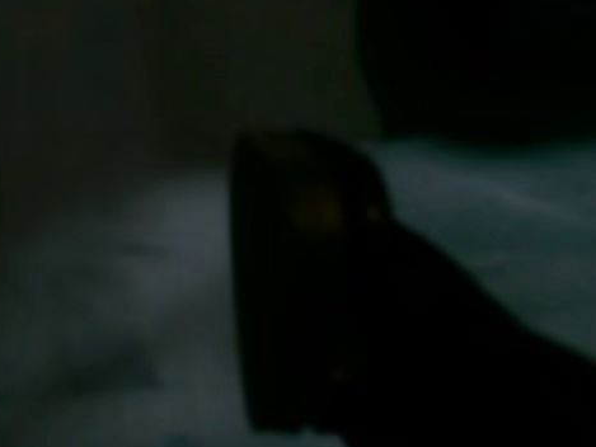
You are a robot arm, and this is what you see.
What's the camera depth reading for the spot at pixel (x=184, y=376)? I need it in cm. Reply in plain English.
Its depth is about 19.7 cm.
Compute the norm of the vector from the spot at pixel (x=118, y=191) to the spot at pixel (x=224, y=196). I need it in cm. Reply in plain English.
3.2 cm
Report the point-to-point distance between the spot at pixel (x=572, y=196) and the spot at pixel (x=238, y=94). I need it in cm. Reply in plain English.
Best guess: 9.1 cm.
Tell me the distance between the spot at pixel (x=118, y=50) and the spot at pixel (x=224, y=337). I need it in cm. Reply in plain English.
About 9.1 cm, straight-line.
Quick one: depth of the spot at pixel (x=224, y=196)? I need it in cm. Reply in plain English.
About 20.0 cm from the camera.
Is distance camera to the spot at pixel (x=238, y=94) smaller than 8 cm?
nope
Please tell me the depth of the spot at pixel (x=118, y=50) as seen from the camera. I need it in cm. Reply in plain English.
Approximately 20.2 cm.
